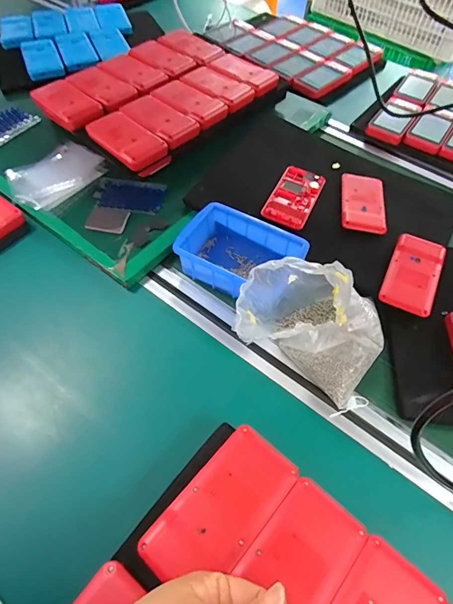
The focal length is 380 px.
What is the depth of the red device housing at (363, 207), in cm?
54.8
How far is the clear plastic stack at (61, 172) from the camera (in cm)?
55.2
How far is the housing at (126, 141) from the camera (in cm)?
53.4
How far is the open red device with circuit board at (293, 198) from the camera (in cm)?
54.6
